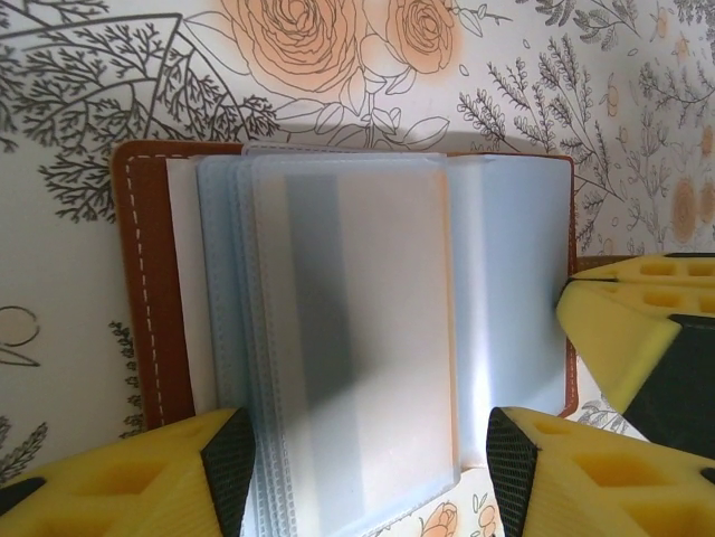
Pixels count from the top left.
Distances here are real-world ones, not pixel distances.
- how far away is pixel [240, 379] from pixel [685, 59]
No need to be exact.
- Best guess: 30 cm.
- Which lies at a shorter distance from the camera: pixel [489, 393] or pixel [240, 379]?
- Pixel [240, 379] is the nearer one.
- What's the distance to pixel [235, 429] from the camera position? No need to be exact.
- Its depth is about 8 cm.
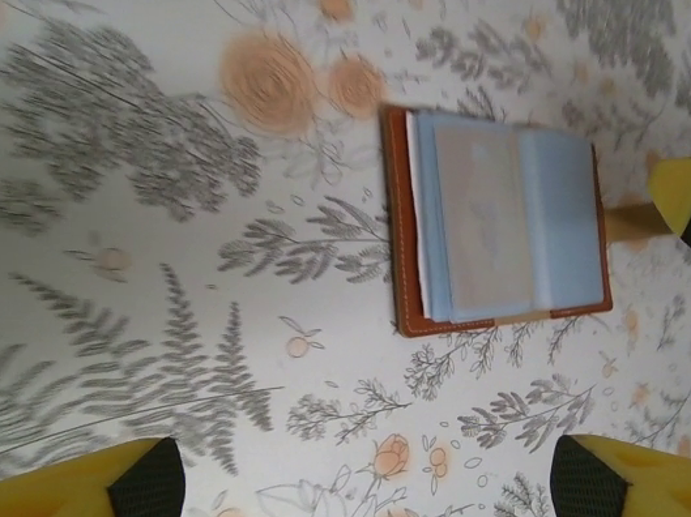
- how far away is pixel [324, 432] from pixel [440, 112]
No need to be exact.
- Best guess: 16 cm.
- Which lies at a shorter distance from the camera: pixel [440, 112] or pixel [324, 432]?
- Pixel [324, 432] is the nearer one.
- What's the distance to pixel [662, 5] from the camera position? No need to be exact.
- Its depth is about 39 cm.
